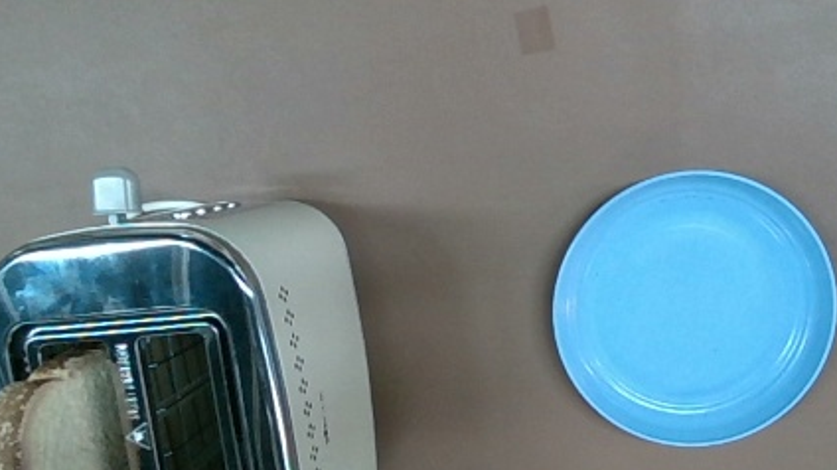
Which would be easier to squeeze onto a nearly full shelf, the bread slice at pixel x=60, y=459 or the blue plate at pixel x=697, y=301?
the bread slice
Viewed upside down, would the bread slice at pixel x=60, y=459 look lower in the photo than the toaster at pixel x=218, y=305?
no
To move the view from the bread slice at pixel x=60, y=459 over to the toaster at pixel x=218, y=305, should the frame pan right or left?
right
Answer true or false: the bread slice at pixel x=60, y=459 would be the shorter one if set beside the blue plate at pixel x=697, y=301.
true
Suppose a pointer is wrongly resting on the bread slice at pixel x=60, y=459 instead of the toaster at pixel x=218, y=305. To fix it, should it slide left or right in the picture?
right
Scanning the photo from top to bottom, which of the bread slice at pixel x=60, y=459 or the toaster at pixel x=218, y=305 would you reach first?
the toaster
